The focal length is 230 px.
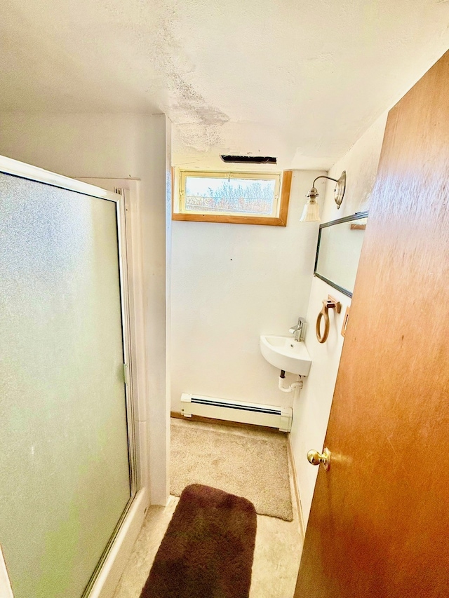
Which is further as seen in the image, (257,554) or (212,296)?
(212,296)

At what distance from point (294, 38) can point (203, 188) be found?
1409mm

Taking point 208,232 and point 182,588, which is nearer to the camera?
point 182,588

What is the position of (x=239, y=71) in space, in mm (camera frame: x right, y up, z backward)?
(48, 719, -735)

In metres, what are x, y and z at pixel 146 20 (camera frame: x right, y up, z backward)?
(-0.19, 0.69, -0.58)

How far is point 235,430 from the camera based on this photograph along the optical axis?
2.19 m

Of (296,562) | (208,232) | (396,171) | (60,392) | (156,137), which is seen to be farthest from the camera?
(208,232)

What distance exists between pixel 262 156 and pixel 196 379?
189cm

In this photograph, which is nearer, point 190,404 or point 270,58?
point 270,58

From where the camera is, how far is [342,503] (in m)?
0.68

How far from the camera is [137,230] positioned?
44.1 inches

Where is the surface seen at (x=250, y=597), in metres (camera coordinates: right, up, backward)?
(0.13, -1.46, -1.14)

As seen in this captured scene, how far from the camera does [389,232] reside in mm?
588

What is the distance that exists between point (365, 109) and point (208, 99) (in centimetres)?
61

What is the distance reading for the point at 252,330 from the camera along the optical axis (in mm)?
2039

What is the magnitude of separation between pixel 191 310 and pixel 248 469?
1339mm

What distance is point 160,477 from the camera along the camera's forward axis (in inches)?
57.5

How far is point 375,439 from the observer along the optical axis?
0.55 metres

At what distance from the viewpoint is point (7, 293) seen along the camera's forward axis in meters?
0.59

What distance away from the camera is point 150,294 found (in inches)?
47.6

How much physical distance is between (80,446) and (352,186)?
1670 mm

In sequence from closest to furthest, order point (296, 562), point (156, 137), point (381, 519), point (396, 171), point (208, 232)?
point (381, 519)
point (396, 171)
point (156, 137)
point (296, 562)
point (208, 232)

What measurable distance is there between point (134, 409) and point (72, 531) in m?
0.50
